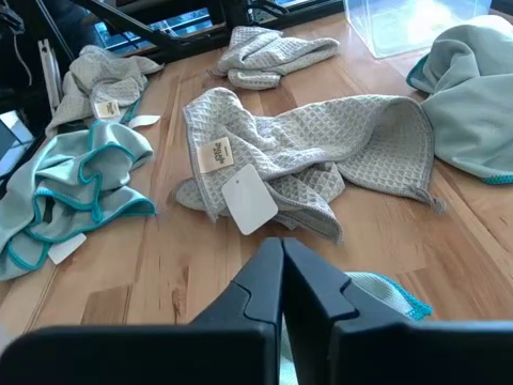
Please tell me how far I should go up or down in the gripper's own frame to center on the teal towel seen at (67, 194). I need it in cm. down 6.9
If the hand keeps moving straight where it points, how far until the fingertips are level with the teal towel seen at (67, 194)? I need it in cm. 23.4
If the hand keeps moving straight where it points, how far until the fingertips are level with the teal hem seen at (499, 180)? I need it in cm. 15.2
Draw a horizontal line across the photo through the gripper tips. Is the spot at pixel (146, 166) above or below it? Above.
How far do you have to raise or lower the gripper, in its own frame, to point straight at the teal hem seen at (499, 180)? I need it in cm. down 2.6
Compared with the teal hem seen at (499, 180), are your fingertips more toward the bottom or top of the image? Bottom.
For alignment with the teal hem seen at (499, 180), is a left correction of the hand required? No.
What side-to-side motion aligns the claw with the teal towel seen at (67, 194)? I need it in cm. left 20.0
